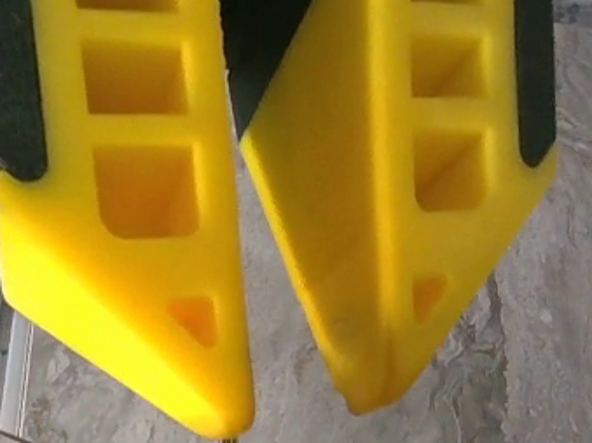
Q: Estimate the distance from the camera to point (400, 13). Give it in cm. Answer in a sentence.
A: From where the picture was taken, point (400, 13) is about 8.5 cm away.
Q: What distance separates point (192, 84) from the camera in cm? Tell me briefly.
A: The distance between the lens and point (192, 84) is 7.4 cm.
Q: Between point (224, 347) and point (182, 23), what's the distance in cm? Tell me briefly.
A: As the crow flies, point (224, 347) to point (182, 23) is 3.5 cm.
Q: What's the depth of point (224, 347) in this frame in cm? Tell me briefly.
A: Point (224, 347) lies at roughly 7.3 cm from the camera.
Q: Let me check the distance from point (400, 13) to point (449, 252). Give it in cm. Answer in a sentence.
A: The direct distance between point (400, 13) and point (449, 252) works out to 2.9 cm.
Q: camera to point (306, 96) distance pls
Give it in cm. Tell me briefly.
A: The distance between the lens and point (306, 96) is 10.3 cm.
Q: At what distance from the camera does point (449, 252) appear in cm? Answer in a sentence.
A: Seen from the camera, point (449, 252) lies at a depth of 8.5 cm.
